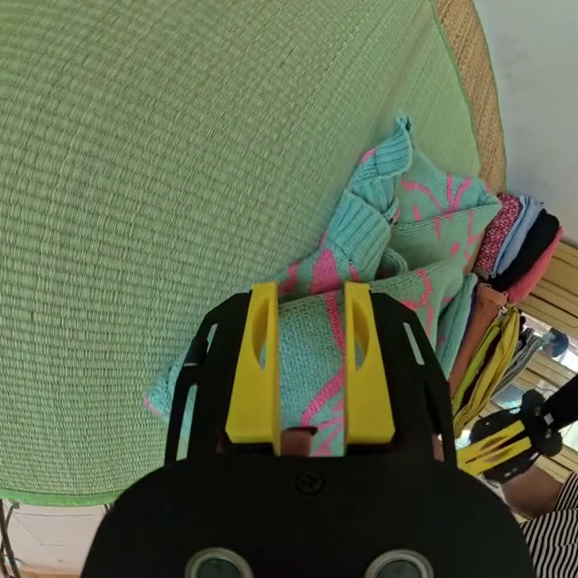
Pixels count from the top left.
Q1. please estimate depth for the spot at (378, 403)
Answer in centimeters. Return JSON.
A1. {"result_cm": 6.7}

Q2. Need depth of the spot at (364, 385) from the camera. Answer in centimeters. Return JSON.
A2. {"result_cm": 7.2}

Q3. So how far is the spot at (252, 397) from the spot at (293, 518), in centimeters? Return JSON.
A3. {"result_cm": 3.8}

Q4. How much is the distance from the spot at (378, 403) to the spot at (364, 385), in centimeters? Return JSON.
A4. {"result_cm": 0.7}

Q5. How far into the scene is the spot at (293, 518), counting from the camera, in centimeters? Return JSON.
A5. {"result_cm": 3.9}

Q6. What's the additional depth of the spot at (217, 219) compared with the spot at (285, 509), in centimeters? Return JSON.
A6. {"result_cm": 7.2}

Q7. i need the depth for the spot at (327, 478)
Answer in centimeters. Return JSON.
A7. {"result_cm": 4.6}

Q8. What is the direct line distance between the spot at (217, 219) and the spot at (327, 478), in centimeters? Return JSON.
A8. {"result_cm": 10.9}

